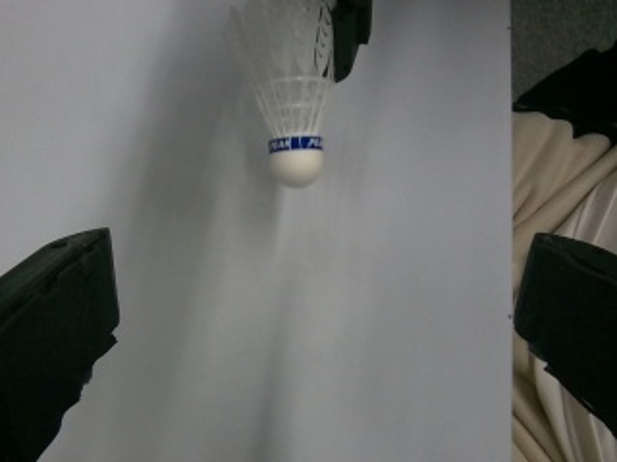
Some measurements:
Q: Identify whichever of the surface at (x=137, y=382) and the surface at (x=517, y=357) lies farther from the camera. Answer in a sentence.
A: The farther one is the surface at (x=517, y=357).
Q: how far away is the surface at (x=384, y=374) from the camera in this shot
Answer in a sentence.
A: Its depth is about 23.4 centimeters.
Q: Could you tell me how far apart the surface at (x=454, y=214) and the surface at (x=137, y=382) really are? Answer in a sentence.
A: I'd say 20.9 centimeters.
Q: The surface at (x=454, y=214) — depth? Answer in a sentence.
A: It's about 26.3 centimeters away.
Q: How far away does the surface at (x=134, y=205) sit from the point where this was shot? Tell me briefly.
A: 25.2 centimeters, roughly.
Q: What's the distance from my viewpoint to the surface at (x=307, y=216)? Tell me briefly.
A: Maybe 25.7 centimeters.
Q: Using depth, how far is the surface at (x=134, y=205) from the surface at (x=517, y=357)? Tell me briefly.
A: Roughly 26.7 centimeters in a straight line.
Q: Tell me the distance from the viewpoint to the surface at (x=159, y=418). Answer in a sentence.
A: I'd say 21.9 centimeters.
